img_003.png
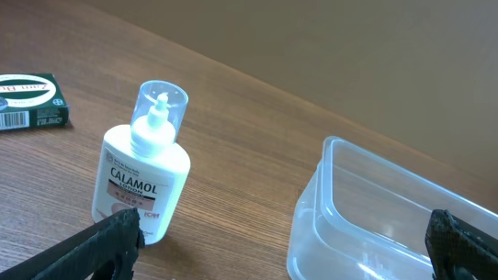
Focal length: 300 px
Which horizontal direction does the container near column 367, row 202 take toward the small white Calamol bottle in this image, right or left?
Left.

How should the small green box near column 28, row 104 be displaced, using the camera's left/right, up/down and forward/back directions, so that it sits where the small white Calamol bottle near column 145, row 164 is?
14.9 centimeters right, 4.3 centimeters down, 8.3 centimeters back.

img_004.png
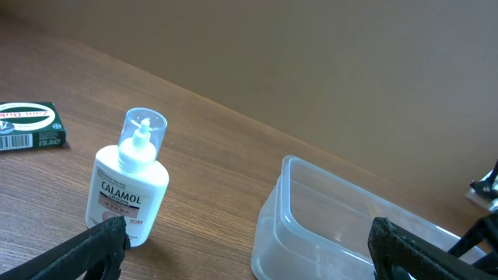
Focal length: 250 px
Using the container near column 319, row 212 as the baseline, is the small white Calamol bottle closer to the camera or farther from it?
Closer.

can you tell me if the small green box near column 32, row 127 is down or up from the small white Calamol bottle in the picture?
Up.

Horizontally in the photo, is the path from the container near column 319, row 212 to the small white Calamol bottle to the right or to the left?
Left.

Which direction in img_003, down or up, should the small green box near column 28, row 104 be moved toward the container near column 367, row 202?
Down.

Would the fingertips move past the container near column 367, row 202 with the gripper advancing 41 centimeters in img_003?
Yes.

